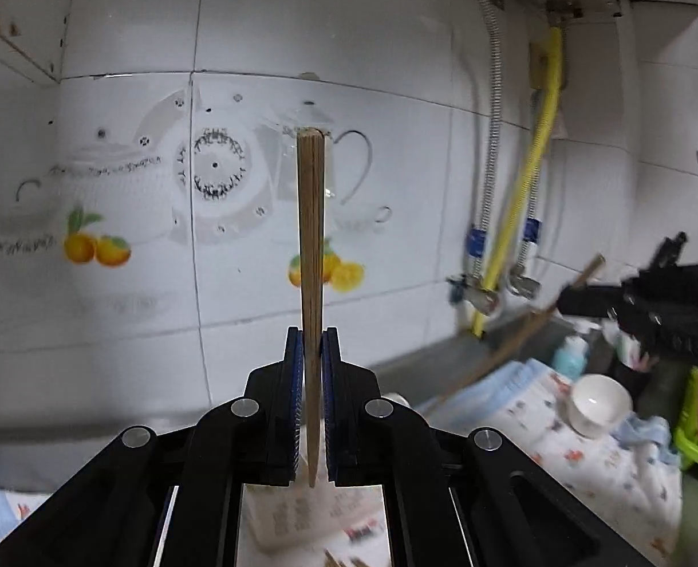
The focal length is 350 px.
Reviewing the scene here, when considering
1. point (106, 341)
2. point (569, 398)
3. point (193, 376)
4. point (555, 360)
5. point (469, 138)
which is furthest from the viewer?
point (555, 360)

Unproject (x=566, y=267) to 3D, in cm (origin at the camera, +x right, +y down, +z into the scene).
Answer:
(44.5, -2.1, 62.2)

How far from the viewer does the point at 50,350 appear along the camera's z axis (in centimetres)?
25.3

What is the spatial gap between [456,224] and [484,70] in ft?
0.796

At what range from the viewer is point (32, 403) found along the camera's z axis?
0.827ft

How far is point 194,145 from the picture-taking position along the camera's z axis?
0.273 metres

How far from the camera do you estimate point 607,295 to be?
0.167 meters

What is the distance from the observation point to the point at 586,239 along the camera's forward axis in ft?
1.877

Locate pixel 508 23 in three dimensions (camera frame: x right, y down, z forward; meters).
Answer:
(0.286, -0.424, 0.432)

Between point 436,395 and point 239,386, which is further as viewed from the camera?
point 436,395

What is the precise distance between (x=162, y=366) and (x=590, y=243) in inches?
28.42

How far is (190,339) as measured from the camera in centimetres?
33.7

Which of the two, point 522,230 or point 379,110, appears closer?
point 379,110

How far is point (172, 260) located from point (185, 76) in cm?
17.1

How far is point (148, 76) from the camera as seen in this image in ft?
0.743

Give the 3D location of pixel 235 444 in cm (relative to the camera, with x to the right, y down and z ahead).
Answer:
(-2.4, 3.6, 7.0)

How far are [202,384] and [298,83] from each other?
33.7 cm

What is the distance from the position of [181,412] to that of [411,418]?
1.205 feet

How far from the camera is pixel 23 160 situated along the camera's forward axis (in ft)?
0.616

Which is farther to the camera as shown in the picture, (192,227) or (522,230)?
(522,230)

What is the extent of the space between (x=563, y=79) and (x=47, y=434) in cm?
85.7

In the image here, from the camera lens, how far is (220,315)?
347mm

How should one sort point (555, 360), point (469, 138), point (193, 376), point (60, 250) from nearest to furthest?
point (60, 250) → point (193, 376) → point (469, 138) → point (555, 360)
